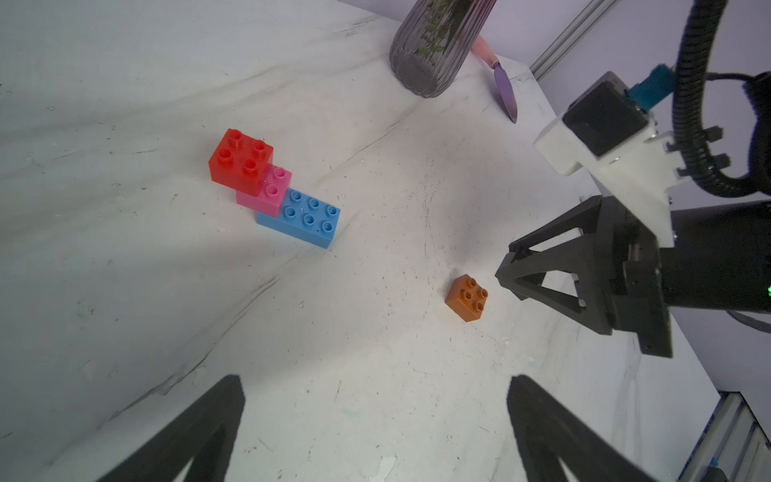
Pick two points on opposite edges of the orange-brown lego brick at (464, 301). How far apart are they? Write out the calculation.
True size ≈ 3.6 cm
Edges: (455, 312), (478, 286)
Apparent size = sqrt((478 - 455)^2 + (312 - 286)^2) = 35 px
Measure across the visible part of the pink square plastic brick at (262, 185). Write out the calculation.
True size ≈ 3.6 cm
Edges: (254, 210), (271, 164)
Apparent size = sqrt((271 - 254)^2 + (210 - 164)^2) = 49 px
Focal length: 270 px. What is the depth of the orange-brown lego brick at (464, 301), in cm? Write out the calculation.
Distance = focal length * true size / apparent size = 270 * 3.6 / 35 = 27.8 cm
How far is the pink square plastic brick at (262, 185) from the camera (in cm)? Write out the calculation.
Distance = focal length * true size / apparent size = 270 * 3.6 / 49 = 19.8 cm
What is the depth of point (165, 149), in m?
0.220
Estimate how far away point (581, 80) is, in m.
0.623
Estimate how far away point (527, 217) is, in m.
0.406
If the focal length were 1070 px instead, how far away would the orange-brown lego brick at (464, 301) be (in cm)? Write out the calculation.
Distance = focal length * true size / apparent size = 1070 * 3.6 / 35 = 110.1 cm
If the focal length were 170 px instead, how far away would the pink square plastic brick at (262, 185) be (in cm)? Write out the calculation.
Distance = focal length * true size / apparent size = 170 * 3.6 / 49 = 12.5 cm
